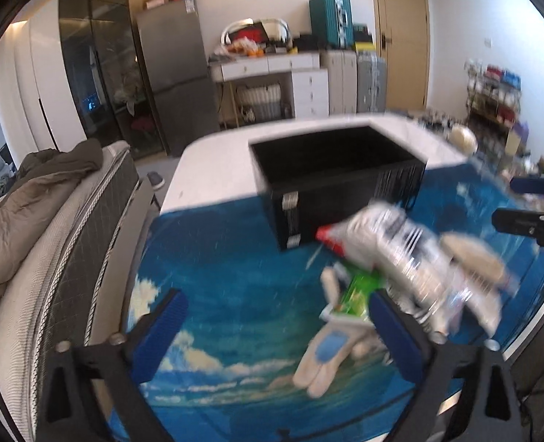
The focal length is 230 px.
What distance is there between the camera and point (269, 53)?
4.894 ft

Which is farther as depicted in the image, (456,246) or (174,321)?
(456,246)

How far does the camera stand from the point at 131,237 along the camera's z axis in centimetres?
88.9

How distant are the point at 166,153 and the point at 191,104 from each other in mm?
528

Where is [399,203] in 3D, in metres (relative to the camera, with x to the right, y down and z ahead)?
(0.133, -0.019, 0.209)

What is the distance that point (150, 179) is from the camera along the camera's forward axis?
55.91 inches

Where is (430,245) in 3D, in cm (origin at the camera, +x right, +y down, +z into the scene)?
(12.2, 1.8, 14.2)

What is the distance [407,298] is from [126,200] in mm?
1115

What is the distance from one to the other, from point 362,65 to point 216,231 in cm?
212.7

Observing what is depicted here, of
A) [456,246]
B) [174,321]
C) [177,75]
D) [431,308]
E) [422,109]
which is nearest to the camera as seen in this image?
[174,321]

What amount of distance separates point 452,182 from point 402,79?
115.84 inches

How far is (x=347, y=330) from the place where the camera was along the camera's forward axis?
130 millimetres

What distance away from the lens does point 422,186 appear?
252mm

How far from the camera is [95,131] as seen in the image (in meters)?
1.497

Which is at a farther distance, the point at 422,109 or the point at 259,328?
the point at 422,109

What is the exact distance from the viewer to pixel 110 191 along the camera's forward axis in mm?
764

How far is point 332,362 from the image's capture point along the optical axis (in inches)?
4.82

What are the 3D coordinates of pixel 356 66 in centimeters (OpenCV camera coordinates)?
(74.2, -138.9, 157.7)

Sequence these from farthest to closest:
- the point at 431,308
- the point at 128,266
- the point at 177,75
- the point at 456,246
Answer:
the point at 177,75
the point at 128,266
the point at 456,246
the point at 431,308

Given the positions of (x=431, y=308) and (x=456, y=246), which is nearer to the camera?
(x=431, y=308)

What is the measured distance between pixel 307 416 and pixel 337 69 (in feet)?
7.055

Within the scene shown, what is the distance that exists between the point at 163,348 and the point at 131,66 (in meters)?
2.092

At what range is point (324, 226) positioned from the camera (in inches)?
7.95
